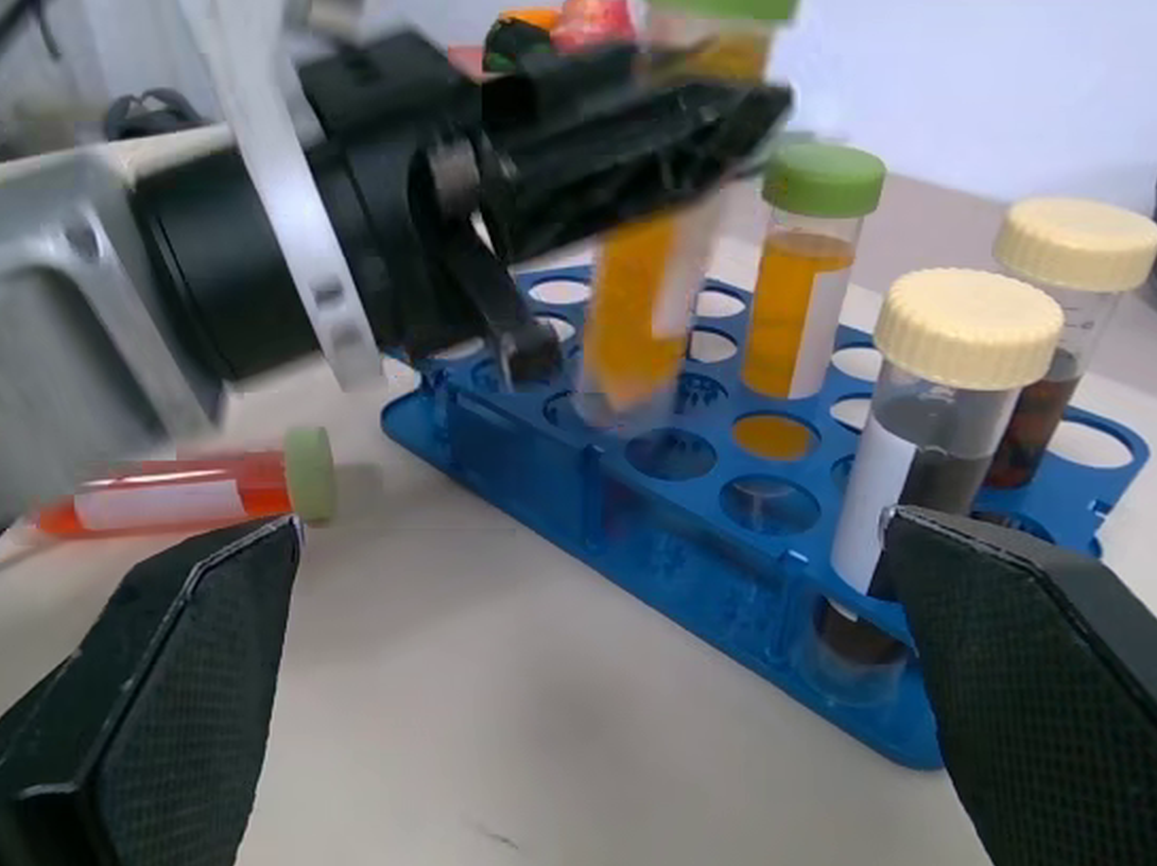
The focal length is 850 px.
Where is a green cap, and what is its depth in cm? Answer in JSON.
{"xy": [824, 181], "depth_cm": 24.2}
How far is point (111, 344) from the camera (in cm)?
15.3
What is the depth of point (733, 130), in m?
0.171
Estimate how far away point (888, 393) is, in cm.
17.7
